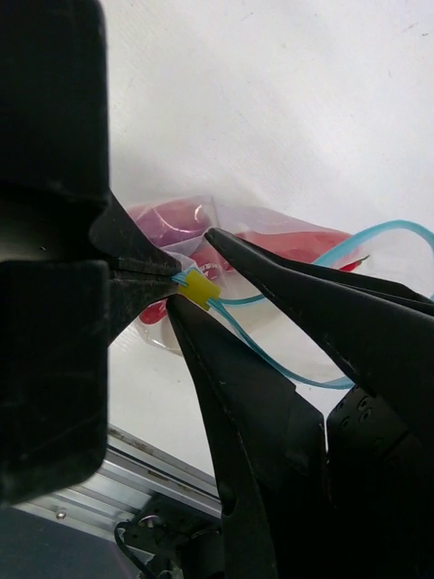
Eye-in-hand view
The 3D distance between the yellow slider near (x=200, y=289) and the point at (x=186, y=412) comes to 0.284 meters.
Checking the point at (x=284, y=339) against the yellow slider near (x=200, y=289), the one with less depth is the yellow slider near (x=200, y=289).
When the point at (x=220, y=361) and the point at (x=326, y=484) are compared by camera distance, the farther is the point at (x=220, y=361).
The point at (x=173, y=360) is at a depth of 0.368 meters.
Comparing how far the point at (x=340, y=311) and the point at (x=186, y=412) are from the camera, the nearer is the point at (x=340, y=311).
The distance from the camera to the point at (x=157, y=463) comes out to 0.400 meters.
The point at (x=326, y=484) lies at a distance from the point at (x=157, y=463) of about 0.344 meters.
